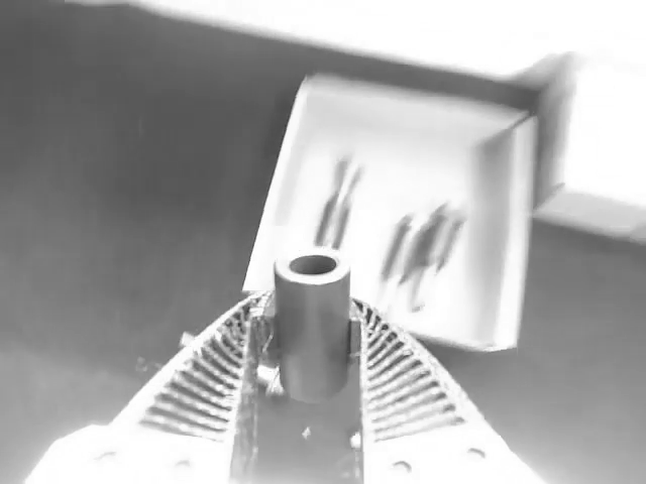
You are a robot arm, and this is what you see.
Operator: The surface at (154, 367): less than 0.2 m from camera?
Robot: No
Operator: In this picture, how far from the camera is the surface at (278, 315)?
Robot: 0.119 m
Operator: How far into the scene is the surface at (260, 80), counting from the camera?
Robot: 0.365 m
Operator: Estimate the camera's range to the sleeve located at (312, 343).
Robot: 0.117 m
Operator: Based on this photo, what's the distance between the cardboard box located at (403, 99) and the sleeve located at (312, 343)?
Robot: 0.233 m
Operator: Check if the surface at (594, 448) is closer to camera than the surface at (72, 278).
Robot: Yes
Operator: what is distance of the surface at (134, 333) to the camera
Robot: 0.324 m
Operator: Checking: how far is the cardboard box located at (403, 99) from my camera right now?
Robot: 0.309 m
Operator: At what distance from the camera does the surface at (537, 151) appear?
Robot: 0.340 m
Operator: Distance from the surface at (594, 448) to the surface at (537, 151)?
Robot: 0.202 m
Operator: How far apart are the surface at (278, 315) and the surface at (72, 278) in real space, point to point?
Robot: 0.282 m
